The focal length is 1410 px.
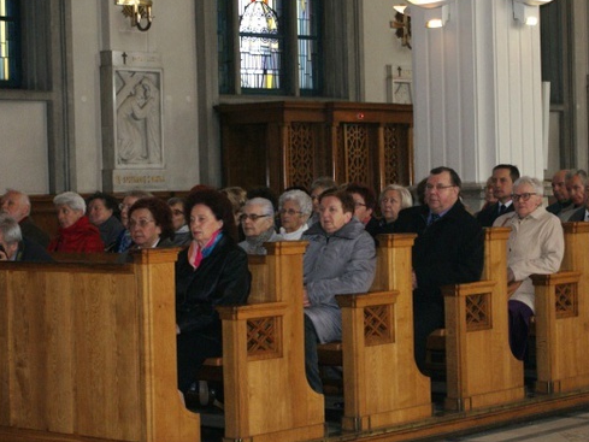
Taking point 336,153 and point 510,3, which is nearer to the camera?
point 510,3

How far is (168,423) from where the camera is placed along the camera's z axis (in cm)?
570

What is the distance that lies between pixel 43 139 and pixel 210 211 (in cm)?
724

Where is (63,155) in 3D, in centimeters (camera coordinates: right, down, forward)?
(-219, -62, 1337)

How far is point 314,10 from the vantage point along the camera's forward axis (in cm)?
1571

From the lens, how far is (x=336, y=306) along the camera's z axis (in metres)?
6.97

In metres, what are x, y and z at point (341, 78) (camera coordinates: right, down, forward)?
(0.52, -1.57, 15.51)

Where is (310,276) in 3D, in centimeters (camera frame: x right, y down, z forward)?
(8, 28, 713)

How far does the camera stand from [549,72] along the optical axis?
17.8m

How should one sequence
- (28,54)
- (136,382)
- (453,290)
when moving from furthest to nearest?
(28,54), (453,290), (136,382)

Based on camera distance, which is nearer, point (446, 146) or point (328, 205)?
point (328, 205)

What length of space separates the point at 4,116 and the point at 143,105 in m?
1.43

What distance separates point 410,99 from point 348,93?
933 mm

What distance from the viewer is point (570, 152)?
1761 cm

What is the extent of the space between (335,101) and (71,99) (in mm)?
2628

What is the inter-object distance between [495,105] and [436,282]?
347 centimetres

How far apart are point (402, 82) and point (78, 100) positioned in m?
4.06

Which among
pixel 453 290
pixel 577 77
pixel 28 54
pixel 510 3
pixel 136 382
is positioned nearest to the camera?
pixel 136 382

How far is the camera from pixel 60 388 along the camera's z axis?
5918 millimetres

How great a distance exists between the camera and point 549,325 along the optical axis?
24.3 feet

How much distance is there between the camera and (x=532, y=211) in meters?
7.86

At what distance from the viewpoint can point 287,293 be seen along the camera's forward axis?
244 inches

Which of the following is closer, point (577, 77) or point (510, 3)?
point (510, 3)
